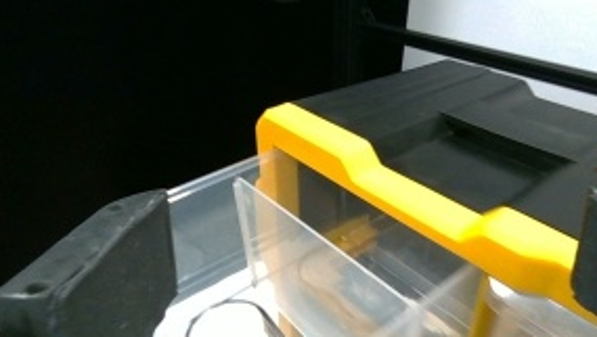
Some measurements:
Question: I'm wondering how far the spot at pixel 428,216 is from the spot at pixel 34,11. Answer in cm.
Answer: 79

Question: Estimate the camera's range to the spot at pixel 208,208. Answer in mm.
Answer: 216

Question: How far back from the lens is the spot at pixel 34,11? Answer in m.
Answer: 0.75

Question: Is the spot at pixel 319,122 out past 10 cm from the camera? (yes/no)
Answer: Yes

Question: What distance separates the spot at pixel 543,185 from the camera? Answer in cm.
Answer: 16

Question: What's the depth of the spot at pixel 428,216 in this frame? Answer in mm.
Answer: 161

